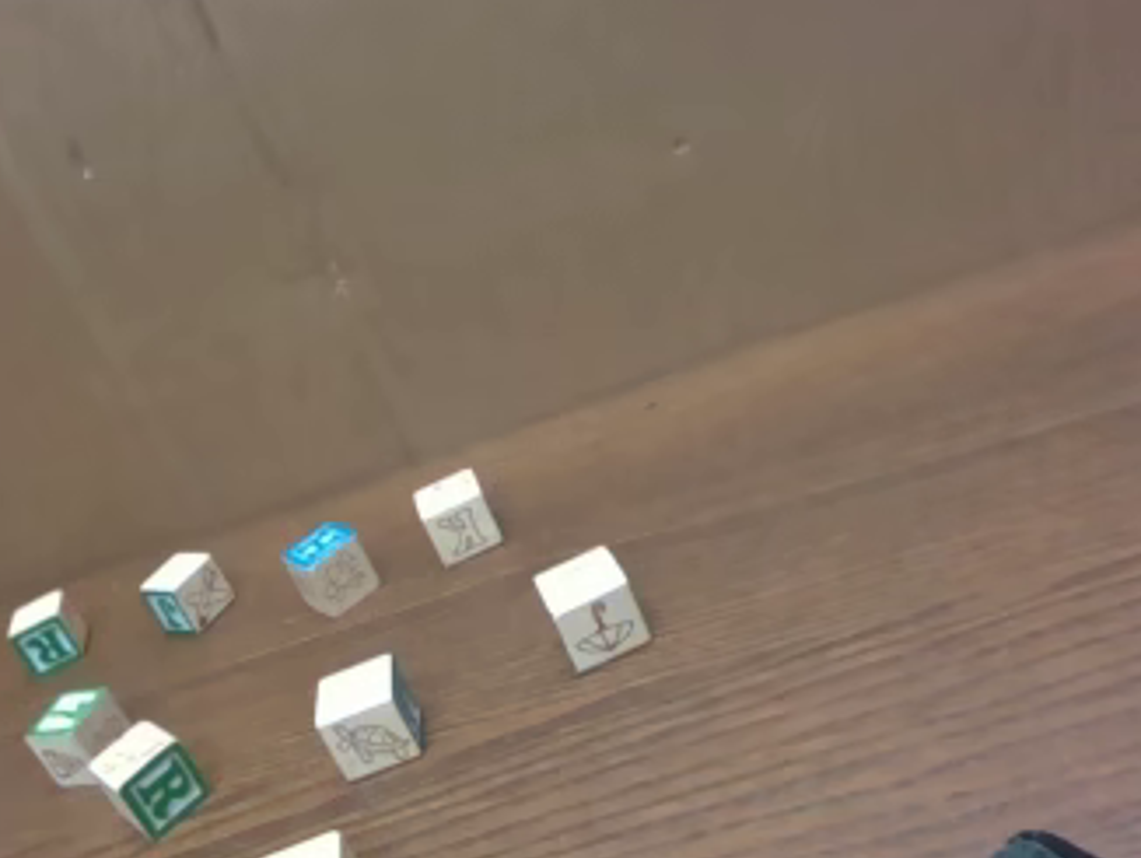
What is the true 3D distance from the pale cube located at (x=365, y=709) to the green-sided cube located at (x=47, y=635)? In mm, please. ~268 mm
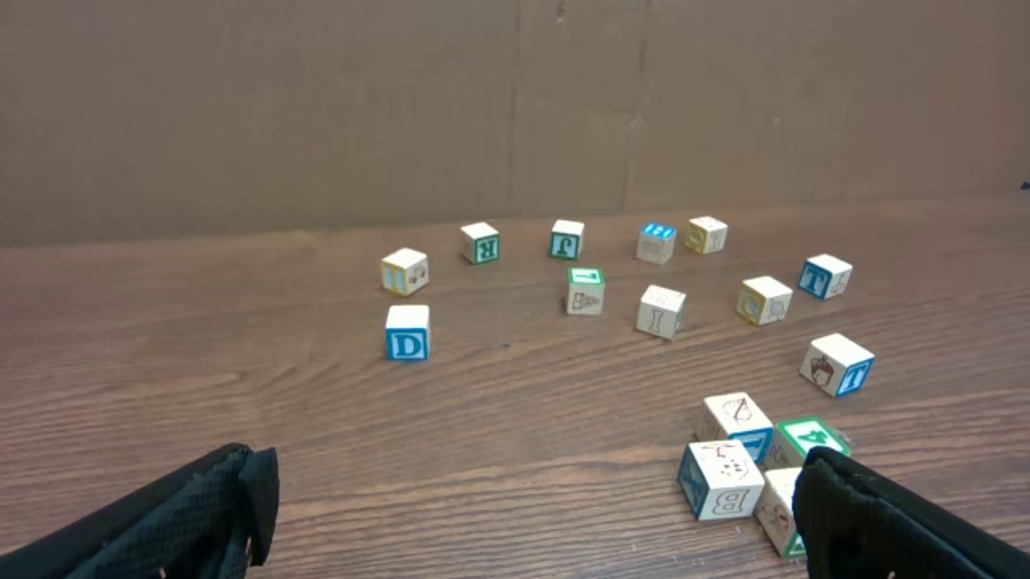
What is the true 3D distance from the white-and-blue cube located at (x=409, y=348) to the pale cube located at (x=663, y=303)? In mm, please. ~202 mm
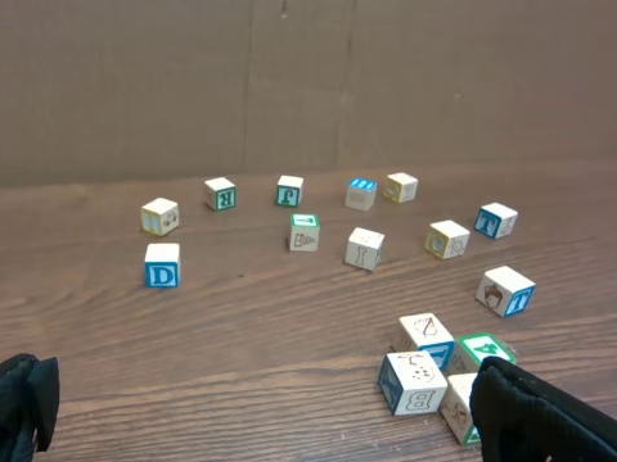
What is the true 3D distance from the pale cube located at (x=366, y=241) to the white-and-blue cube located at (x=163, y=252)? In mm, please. ~199 mm
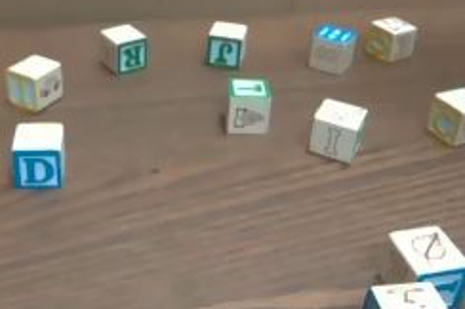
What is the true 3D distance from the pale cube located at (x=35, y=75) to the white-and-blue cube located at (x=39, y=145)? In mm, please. ~94 mm
